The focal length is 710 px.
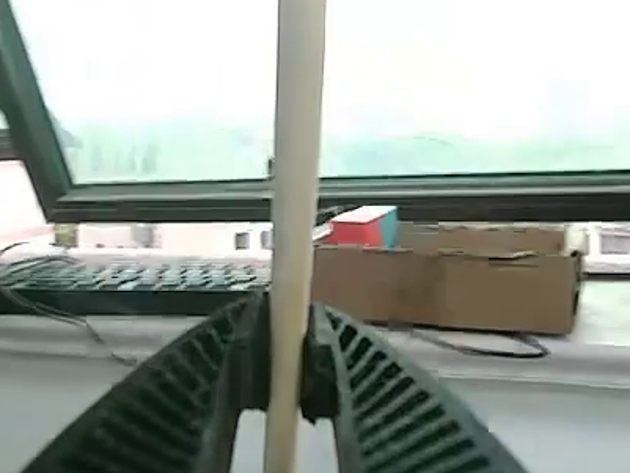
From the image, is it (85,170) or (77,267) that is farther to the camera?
(85,170)

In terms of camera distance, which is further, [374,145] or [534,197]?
[374,145]

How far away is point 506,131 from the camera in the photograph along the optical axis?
79.6cm

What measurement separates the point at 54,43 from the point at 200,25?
216 mm

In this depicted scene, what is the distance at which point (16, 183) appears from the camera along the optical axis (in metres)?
1.058

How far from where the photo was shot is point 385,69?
0.812 metres

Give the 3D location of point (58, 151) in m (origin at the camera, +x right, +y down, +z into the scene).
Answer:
(-0.361, -0.120, 1.002)

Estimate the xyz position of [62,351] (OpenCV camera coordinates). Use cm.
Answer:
(-19.5, 8.8, 56.1)

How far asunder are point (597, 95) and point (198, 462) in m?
0.758

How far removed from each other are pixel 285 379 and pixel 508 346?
1.103ft

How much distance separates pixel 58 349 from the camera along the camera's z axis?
56.1cm

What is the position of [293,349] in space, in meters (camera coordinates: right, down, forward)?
(-0.004, 0.020, 0.127)

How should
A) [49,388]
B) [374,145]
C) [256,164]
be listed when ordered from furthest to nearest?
[256,164]
[374,145]
[49,388]

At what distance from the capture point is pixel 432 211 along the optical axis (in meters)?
0.817

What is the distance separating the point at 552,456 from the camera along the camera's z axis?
0.478 m

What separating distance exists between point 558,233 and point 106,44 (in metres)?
0.648

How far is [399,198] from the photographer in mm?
823

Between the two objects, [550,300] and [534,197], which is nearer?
[550,300]

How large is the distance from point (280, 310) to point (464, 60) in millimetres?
712

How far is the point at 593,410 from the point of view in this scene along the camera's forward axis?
1.522 feet

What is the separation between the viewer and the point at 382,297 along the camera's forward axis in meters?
0.469

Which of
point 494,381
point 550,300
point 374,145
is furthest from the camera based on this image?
point 374,145

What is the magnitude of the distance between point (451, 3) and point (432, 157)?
0.178 m
